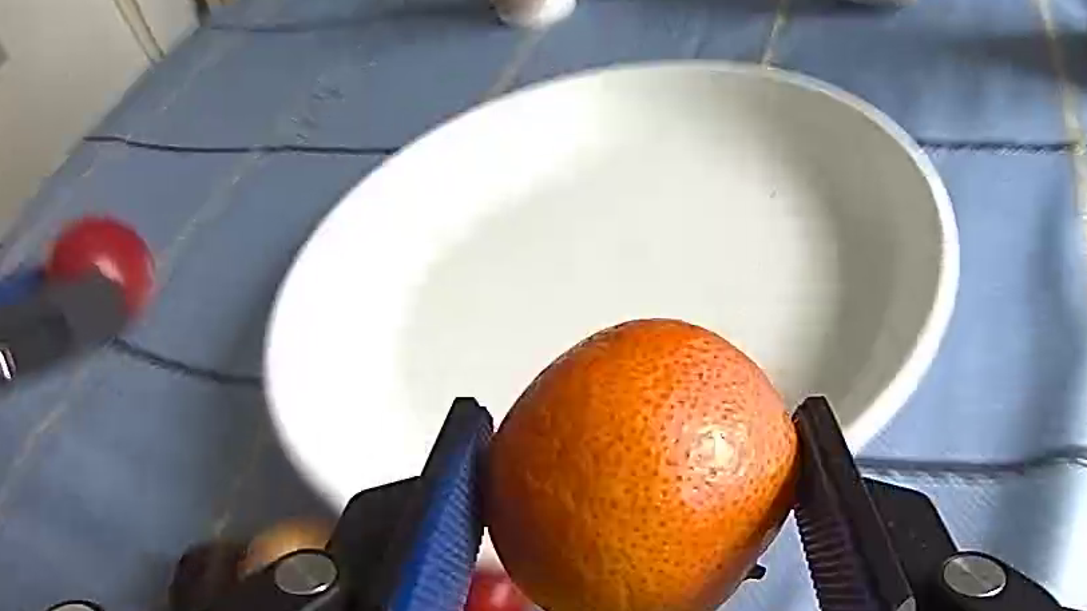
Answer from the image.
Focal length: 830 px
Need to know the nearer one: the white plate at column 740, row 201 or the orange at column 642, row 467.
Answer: The closer one is the orange.
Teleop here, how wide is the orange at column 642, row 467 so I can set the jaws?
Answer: About 3.8 centimetres across.
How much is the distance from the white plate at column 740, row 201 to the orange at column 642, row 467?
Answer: They're about 24.8 centimetres apart.
